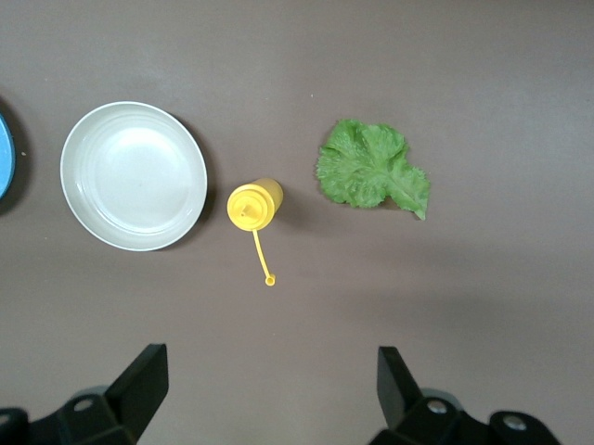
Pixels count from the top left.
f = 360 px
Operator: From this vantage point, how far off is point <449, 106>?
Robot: About 18.3 inches.
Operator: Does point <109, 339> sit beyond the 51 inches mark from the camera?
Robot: No.
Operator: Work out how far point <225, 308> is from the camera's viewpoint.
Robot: About 20.9 inches.
